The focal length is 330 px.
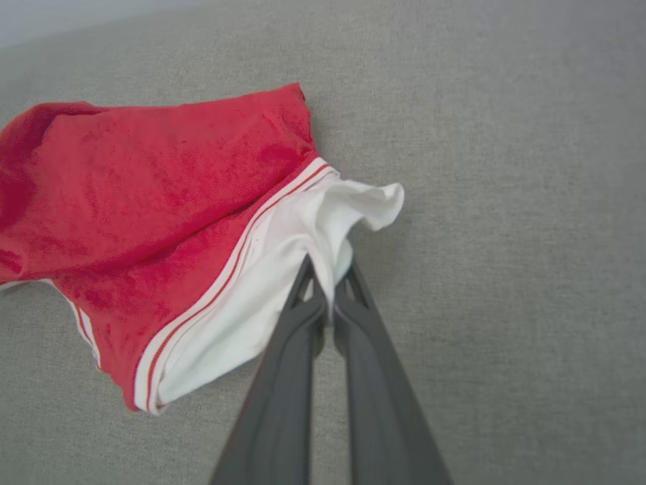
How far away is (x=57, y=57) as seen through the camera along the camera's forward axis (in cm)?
36.8

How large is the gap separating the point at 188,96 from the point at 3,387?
0.868ft

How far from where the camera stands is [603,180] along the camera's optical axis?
19.2 centimetres

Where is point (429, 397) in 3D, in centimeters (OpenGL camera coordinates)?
(5.6, -8.2, -17.3)

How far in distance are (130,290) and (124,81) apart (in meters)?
0.23

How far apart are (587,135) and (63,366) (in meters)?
0.38

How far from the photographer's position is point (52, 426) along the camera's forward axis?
210mm

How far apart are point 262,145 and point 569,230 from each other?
188 millimetres

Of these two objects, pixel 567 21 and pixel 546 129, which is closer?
pixel 546 129

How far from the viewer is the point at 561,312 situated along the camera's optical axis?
173 mm

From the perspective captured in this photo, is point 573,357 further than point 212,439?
No

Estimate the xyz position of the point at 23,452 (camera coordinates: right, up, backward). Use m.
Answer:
(-0.202, -0.142, -0.210)

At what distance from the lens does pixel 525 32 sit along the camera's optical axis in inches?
9.68

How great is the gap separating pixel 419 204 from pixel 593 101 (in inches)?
5.62

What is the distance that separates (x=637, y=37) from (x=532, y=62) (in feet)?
0.29

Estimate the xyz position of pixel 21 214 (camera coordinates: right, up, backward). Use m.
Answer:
(-0.187, 0.017, -0.196)

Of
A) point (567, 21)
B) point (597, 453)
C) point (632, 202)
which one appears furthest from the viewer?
point (567, 21)

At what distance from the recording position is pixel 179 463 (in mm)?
187

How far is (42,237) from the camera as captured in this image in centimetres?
19.3

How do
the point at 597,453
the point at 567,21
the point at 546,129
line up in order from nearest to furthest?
the point at 597,453 < the point at 546,129 < the point at 567,21

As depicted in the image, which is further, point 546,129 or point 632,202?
point 546,129

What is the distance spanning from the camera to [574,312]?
6.78 inches

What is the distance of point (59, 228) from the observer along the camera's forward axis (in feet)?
0.64
